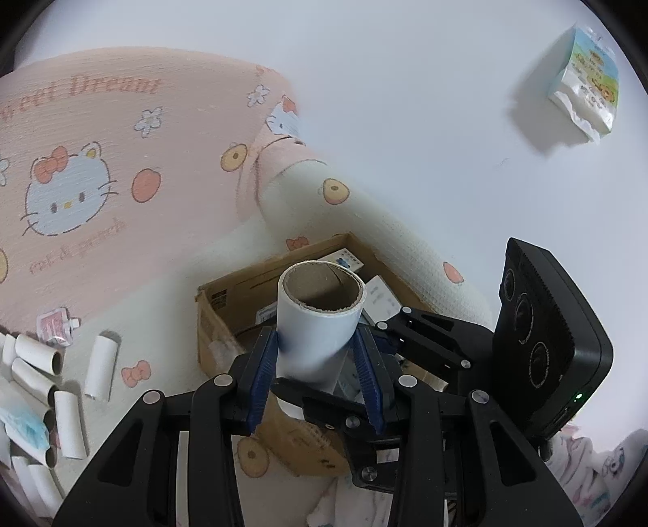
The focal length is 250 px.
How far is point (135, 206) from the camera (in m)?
0.363
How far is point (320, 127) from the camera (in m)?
0.525
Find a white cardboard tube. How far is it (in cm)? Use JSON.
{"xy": [320, 328], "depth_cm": 10.9}
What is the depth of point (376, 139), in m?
0.479
